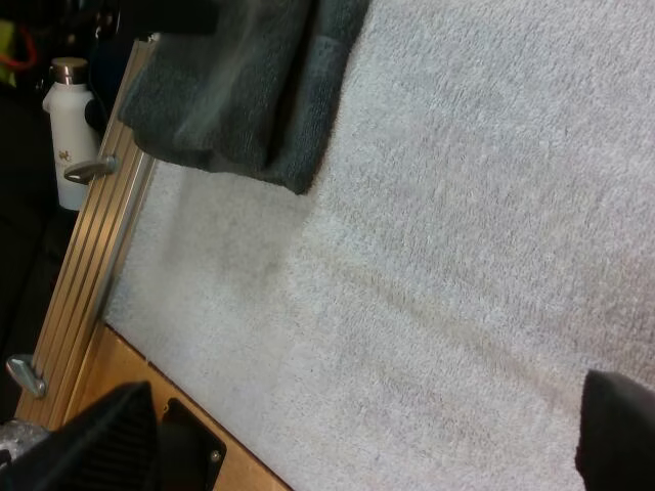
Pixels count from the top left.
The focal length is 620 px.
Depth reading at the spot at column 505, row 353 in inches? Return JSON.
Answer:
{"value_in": 14}
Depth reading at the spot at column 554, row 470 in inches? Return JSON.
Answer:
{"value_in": 13}
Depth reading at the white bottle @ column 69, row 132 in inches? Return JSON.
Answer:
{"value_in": 34}
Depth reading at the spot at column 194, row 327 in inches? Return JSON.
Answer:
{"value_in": 21}
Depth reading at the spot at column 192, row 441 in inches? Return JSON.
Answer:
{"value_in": 21}
